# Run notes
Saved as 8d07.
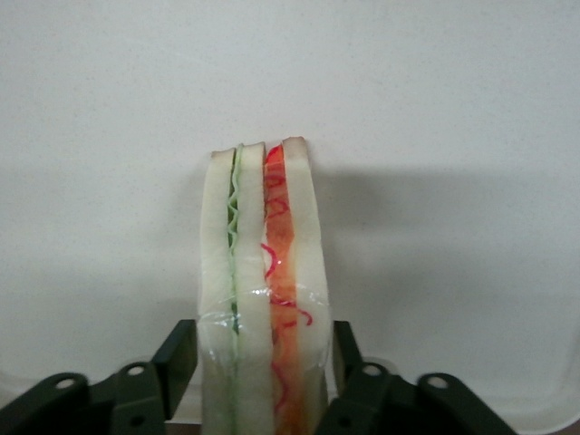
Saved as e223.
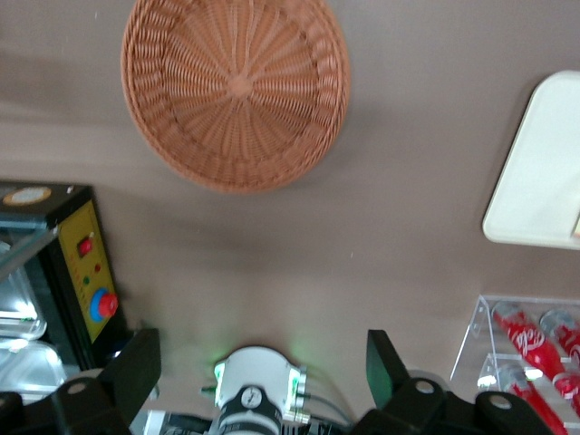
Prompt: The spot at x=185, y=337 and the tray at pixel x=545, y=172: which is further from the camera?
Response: The spot at x=185, y=337

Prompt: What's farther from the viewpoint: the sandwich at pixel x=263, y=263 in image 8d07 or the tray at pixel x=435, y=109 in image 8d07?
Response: The tray

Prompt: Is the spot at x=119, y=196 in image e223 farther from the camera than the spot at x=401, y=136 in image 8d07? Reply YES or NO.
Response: YES

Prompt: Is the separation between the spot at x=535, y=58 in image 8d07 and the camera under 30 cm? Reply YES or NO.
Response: YES

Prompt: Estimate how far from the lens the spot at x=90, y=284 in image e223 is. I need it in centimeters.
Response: 58.3 cm

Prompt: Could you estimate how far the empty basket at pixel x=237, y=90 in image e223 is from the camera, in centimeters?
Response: 49.8 cm

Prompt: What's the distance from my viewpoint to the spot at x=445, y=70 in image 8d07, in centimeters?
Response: 16.3 cm

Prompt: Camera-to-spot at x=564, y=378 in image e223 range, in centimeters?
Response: 53.4 cm

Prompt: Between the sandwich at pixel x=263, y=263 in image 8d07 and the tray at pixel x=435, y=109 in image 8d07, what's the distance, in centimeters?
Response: 11.3 cm

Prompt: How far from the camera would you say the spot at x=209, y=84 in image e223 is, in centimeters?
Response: 49.5 cm

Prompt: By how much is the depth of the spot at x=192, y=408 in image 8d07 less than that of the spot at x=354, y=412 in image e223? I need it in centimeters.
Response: 62.1 cm

